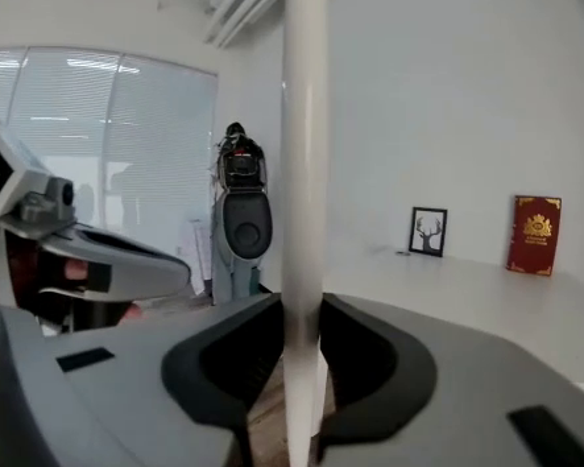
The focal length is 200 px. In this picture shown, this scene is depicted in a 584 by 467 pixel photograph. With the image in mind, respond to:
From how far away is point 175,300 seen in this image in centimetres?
169.4

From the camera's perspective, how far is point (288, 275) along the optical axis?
3.93 inches

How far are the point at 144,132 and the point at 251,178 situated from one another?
51.60 inches

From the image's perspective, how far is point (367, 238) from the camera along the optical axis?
100.3cm

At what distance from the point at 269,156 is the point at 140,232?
1465mm

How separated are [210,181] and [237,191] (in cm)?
103.2

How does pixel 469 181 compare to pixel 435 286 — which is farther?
pixel 469 181

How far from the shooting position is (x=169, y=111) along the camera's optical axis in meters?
1.595

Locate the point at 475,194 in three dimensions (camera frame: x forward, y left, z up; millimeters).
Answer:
(582, -702, 123)

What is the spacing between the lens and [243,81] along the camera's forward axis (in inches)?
72.02

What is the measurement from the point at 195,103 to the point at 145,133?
609mm

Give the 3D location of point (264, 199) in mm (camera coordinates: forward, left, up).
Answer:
(1278, 182, 216)

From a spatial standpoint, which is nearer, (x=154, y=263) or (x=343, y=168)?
(x=154, y=263)

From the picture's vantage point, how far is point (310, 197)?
0.088 m

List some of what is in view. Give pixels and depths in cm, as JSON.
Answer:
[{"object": "broom", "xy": [305, 131], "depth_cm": 7.9}]

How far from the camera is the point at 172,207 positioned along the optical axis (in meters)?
1.868

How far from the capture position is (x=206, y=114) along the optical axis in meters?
1.825

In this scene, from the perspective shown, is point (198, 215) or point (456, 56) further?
point (198, 215)
